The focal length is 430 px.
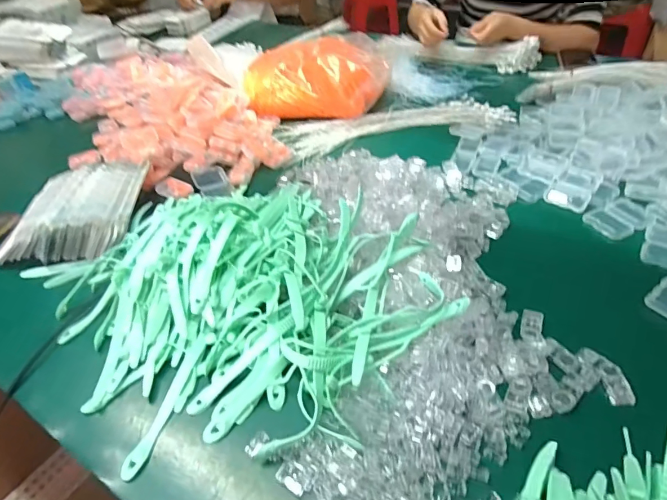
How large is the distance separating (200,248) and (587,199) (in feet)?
1.756

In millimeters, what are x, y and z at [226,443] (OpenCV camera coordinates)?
(-100, 180, 398)

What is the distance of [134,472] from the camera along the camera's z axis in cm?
38.2

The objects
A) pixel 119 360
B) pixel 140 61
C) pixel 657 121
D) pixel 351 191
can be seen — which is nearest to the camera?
pixel 119 360

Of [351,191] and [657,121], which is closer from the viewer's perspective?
[351,191]

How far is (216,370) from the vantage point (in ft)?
1.477

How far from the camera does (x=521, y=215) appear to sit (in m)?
0.614

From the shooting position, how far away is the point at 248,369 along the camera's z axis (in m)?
0.441

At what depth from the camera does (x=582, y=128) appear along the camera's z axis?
0.743m

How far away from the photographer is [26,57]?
3.516ft

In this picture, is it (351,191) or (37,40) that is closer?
(351,191)

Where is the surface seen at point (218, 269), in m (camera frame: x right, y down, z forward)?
(-0.129, 0.022, 0.481)

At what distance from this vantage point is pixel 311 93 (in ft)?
2.743

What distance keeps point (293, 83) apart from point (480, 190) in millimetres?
430

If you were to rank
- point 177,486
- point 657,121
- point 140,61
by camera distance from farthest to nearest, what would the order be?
point 140,61
point 657,121
point 177,486

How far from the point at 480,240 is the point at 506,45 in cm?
69.2

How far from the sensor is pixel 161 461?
0.390 m

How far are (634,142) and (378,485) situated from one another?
0.641m

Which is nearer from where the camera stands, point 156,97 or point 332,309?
point 332,309

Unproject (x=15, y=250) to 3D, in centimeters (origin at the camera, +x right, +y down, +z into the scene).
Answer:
(-44.6, 0.1, 59.6)

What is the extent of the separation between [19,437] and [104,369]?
65.3cm

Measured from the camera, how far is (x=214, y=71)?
0.866m

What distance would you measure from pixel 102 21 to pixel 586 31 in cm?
140.5
